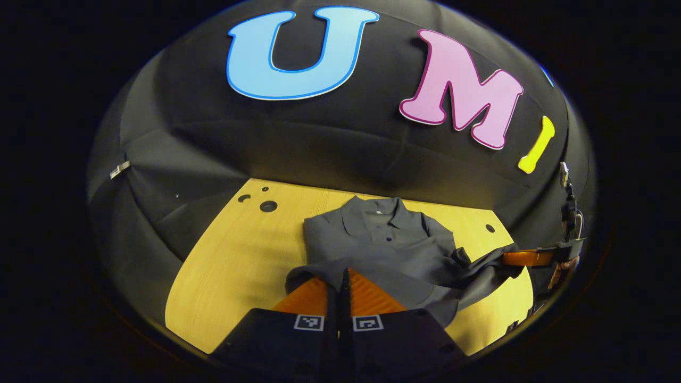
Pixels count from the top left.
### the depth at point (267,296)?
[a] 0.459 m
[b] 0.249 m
b

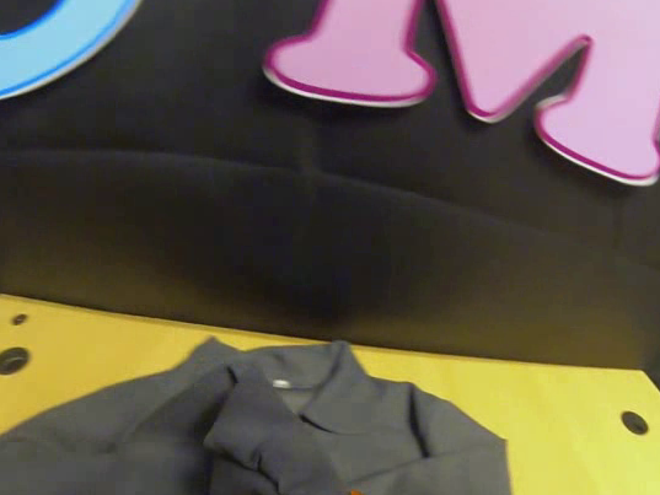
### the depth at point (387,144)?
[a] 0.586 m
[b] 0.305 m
b

